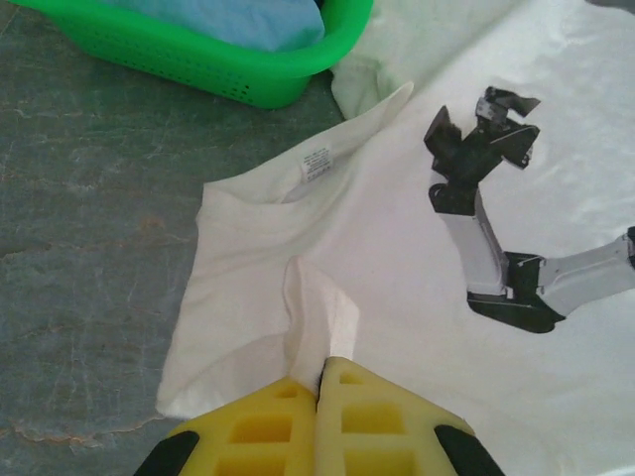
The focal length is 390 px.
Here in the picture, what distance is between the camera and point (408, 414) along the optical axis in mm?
68

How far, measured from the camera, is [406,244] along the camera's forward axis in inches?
11.84

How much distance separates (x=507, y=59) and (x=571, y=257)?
0.635 feet

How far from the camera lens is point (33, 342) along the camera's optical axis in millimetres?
258

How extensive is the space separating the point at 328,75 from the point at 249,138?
0.09 m

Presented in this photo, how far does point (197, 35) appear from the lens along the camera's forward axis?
230mm

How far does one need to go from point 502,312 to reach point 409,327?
0.08 m

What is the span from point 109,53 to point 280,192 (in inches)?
6.39

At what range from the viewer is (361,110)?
12.83 inches

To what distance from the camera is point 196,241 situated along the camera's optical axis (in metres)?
0.29

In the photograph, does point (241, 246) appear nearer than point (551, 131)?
Yes

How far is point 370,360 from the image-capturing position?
0.27 m

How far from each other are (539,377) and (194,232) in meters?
0.28

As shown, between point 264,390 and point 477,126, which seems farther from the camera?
point 477,126

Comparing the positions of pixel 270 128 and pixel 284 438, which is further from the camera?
pixel 270 128

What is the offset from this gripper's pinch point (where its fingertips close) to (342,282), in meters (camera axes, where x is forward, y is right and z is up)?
(0.186, 0.020, 0.004)

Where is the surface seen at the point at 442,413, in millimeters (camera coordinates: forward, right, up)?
(68, 23, -30)

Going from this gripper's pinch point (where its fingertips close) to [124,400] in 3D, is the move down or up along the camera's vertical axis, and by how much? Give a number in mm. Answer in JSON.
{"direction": "down", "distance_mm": 72}

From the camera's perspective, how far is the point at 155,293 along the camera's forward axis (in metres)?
0.28

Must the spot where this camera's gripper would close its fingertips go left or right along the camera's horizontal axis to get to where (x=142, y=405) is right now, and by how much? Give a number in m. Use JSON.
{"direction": "left", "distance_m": 0.114}

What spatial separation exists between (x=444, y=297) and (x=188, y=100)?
259 millimetres

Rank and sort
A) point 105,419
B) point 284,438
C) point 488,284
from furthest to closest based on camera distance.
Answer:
point 488,284, point 105,419, point 284,438

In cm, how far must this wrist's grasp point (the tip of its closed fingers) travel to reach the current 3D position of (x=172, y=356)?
18.4

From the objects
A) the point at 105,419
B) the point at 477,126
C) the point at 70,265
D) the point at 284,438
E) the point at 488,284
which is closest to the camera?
the point at 284,438

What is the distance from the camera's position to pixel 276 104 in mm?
313

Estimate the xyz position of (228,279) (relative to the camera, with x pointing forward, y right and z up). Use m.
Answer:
(0.265, -0.057, -0.027)

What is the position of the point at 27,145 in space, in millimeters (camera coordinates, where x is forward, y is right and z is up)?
(294, -217, 71)
